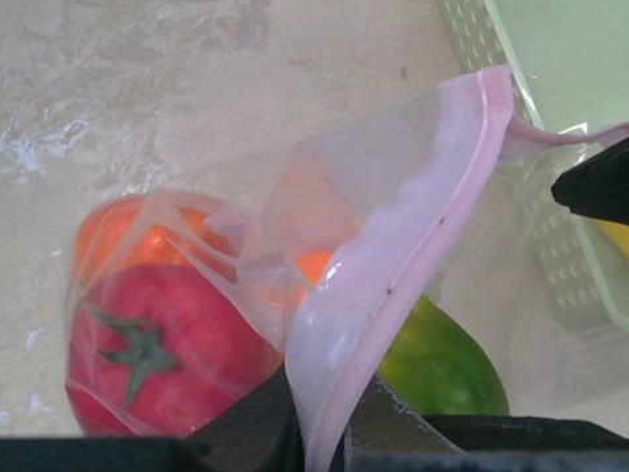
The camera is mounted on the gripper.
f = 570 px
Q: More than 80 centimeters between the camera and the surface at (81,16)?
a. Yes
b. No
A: b. No
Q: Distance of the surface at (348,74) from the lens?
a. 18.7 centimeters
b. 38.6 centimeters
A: b. 38.6 centimeters
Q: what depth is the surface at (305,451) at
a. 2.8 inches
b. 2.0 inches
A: a. 2.8 inches
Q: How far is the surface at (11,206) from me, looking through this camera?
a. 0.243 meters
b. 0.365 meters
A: b. 0.365 meters
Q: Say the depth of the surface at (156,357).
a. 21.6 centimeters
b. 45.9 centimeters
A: a. 21.6 centimeters
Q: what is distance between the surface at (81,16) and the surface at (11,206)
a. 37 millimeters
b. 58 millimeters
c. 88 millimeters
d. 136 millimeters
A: d. 136 millimeters
